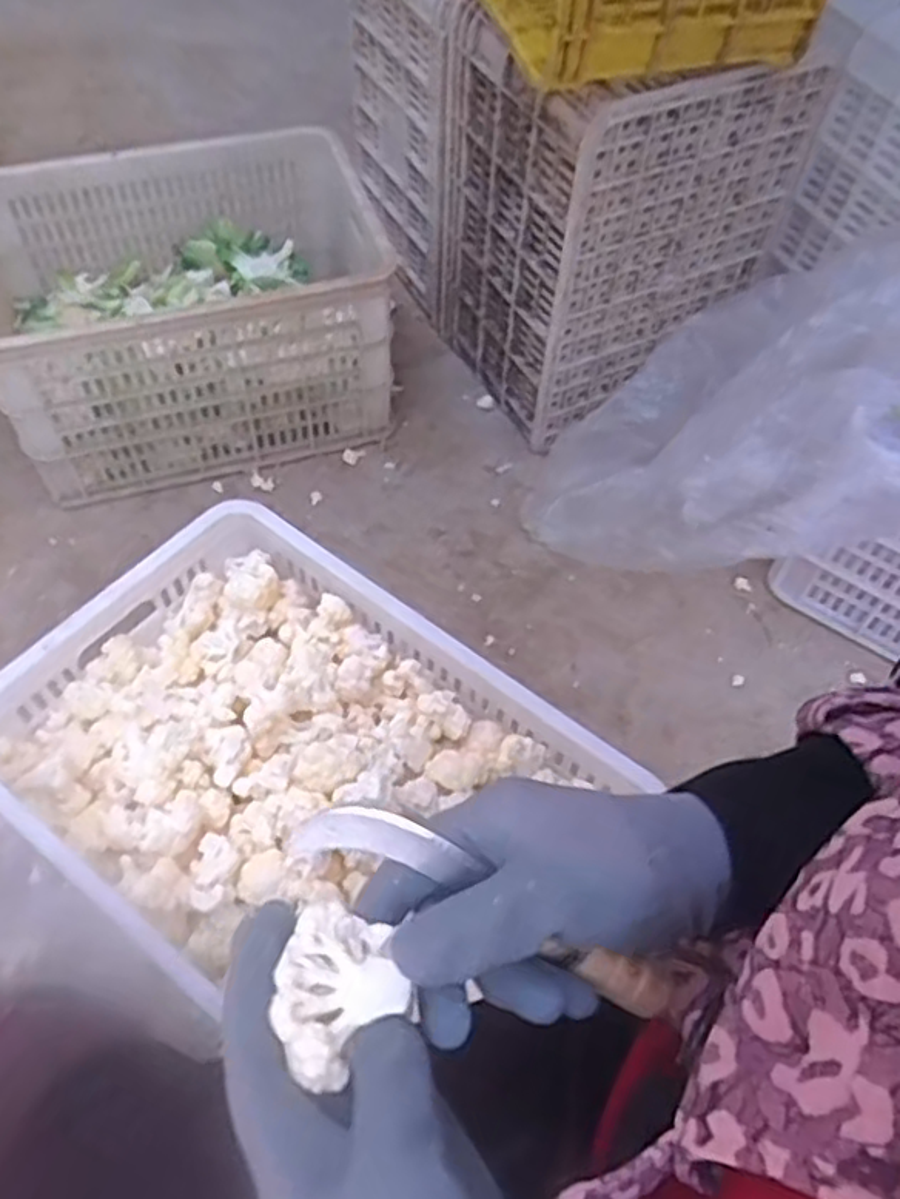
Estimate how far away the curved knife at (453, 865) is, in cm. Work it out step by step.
Opposite edges: (311, 817), (688, 996)
Real size parallel to the image plane ≈ 17.9 cm
Size in pixels = √((688 - 311)² + (996 - 817)²) = 417 px
Focal length ≈ 870 px
Distance = focal length · real size / size in pixels = 870 · 17.9 / 417 = 37.3 cm
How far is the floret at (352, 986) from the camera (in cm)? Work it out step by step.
Opposite edges: (332, 901), (332, 1094)
Real size parallel to the image plane ≈ 7.5 cm
Size in pixels = 1094 - 901 = 193 px
Distance = focal length · real size / size in pixels = 870 · 7.5 / 193 = 33.8 cm
